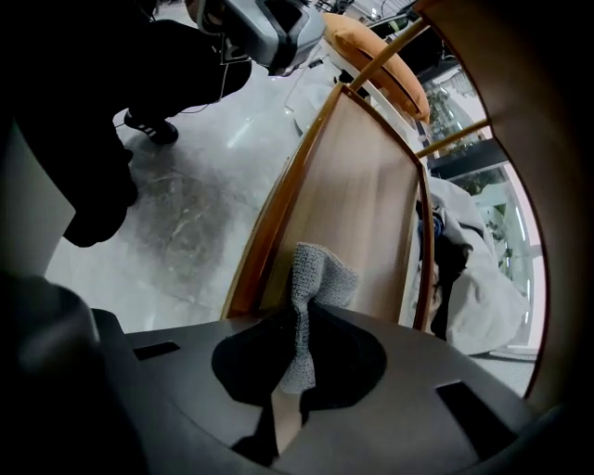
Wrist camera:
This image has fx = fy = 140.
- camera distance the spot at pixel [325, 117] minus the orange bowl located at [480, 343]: Can't see any orange bowl
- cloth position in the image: [311, 291]
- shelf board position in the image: [363, 204]
